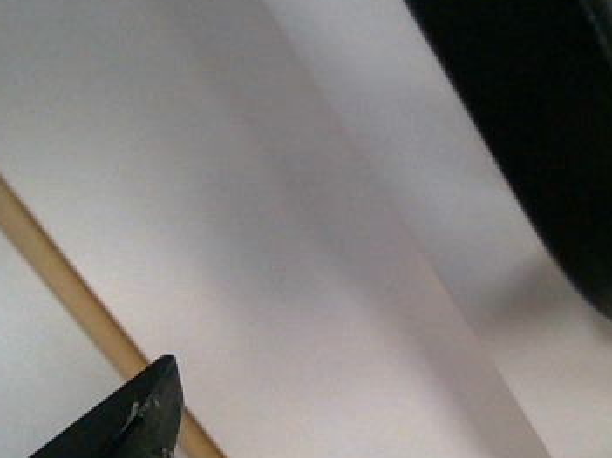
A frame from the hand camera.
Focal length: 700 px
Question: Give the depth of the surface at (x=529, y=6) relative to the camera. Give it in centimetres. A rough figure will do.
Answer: 6 centimetres

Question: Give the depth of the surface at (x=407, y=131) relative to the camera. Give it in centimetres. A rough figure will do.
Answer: 9 centimetres

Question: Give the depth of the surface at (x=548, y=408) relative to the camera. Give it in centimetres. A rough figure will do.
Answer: 11 centimetres

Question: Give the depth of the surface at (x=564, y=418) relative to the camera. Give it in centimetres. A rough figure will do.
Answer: 11 centimetres

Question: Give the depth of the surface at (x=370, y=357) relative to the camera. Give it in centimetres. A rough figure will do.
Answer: 14 centimetres

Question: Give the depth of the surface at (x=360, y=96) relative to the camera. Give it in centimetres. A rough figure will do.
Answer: 9 centimetres

